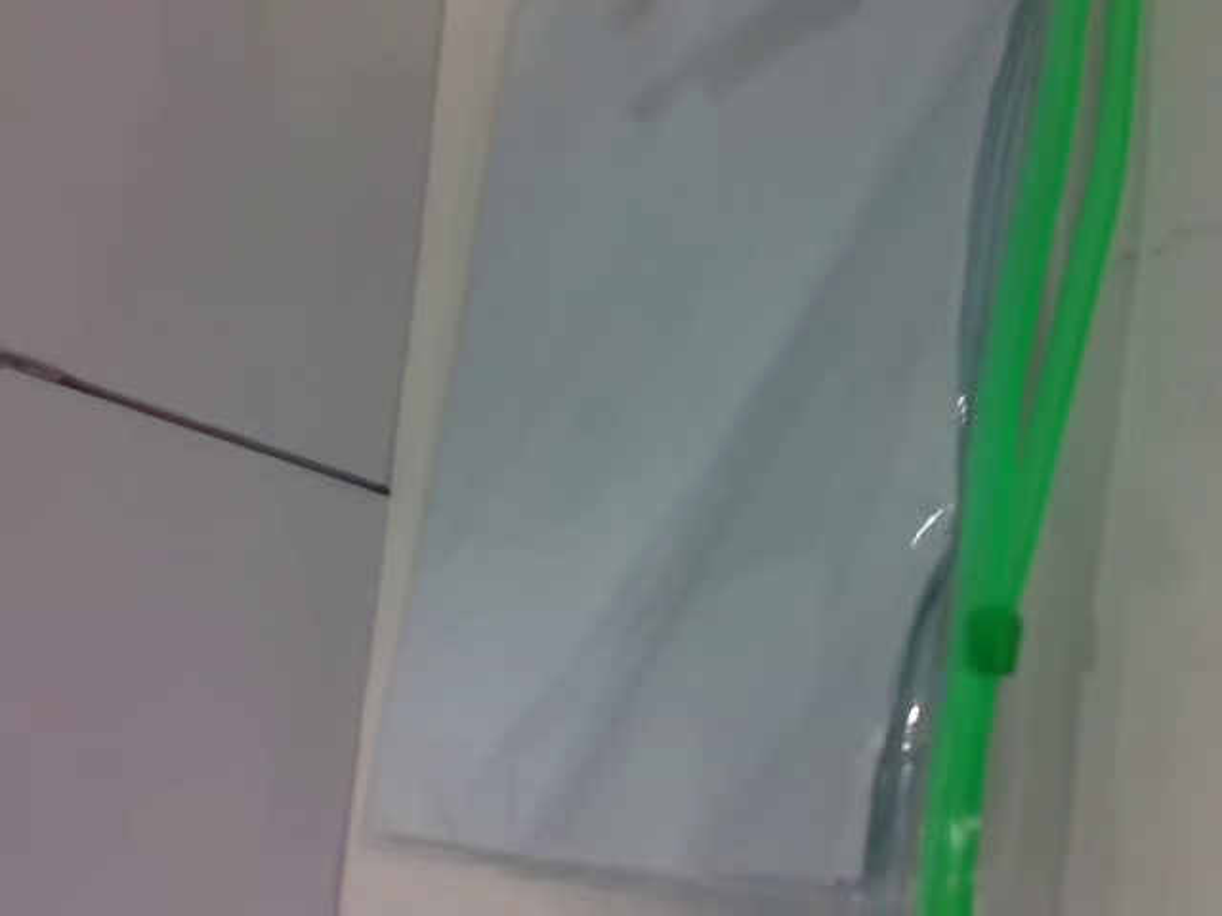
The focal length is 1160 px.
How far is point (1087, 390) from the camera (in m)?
0.257
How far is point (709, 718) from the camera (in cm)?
30.0
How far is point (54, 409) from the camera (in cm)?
34.2
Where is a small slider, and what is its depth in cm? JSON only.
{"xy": [986, 642], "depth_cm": 25.0}
